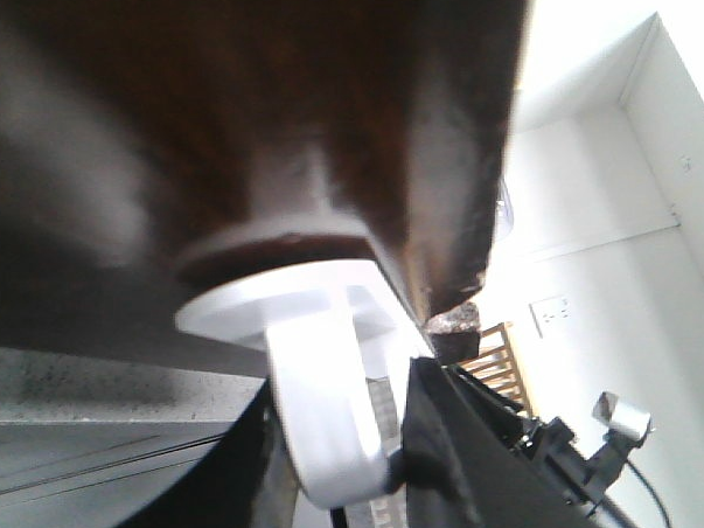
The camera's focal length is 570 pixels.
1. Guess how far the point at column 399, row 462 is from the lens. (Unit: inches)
about 4.1 inches
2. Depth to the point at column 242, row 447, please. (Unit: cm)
about 8.7 centimeters
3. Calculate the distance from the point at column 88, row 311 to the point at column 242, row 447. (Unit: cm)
about 3.0 centimeters
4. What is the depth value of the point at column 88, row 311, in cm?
about 8.4 centimeters
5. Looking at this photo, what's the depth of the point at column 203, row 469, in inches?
about 3.0 inches
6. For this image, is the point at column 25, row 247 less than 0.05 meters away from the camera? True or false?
false
